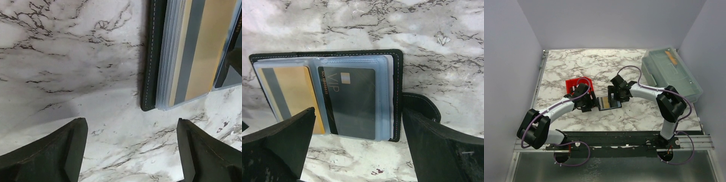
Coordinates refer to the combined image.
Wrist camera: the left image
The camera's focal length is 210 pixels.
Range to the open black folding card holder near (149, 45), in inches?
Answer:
6.0 inches from the camera.
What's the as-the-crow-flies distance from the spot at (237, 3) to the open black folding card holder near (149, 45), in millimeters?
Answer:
I get 78 millimeters.
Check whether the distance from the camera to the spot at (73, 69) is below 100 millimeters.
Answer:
no
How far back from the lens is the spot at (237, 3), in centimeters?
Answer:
Estimated at 15.7 centimeters.
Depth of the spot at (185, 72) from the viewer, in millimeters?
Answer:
Its depth is about 165 millimeters.
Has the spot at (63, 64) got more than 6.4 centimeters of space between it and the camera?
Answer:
yes
